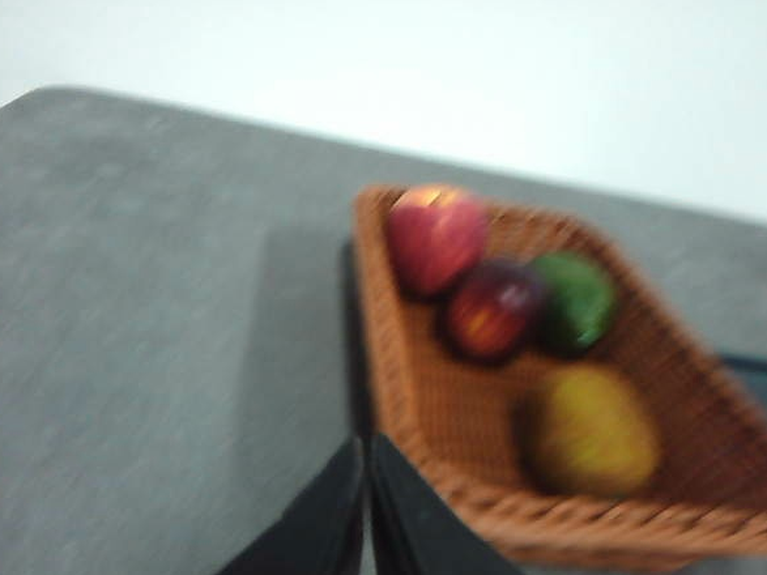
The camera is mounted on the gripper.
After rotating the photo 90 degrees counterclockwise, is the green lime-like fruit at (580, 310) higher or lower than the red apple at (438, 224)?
higher

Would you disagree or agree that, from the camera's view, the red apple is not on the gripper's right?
disagree

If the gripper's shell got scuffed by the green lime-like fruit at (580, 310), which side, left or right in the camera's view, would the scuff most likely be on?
right

